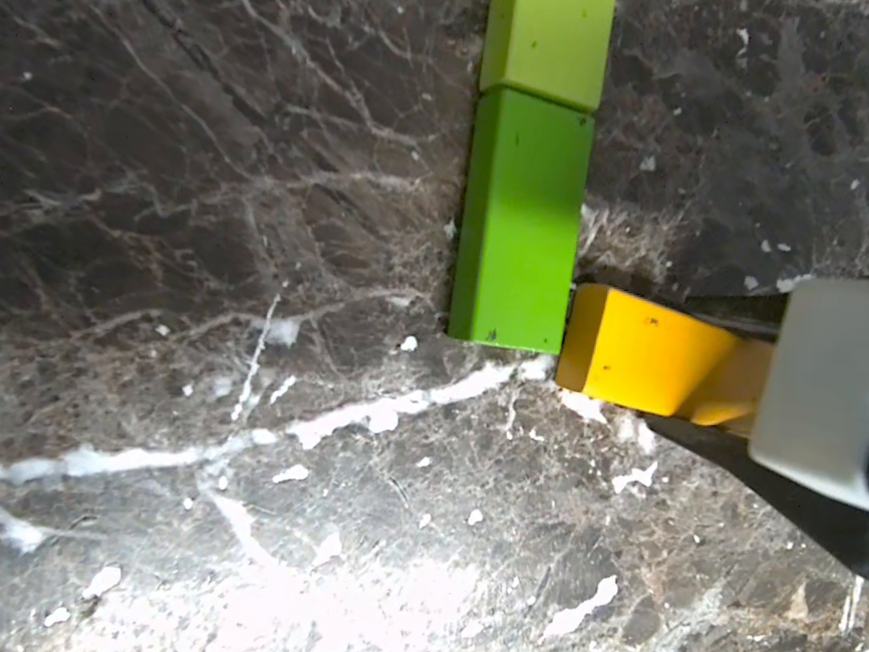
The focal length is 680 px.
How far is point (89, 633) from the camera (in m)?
0.159
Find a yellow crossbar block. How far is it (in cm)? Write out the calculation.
Position in the image: (642, 356)
Endpoints: (646, 412), (678, 312)
Apparent size = √((678 - 646)² + (412 - 312)²) = 105 px
True size ≈ 3.0 cm
Depth = focal length × true size / apparent size = 680 × 3.0 / 105 = 19.4 cm
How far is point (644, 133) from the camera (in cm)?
20.8
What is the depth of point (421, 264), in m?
0.183
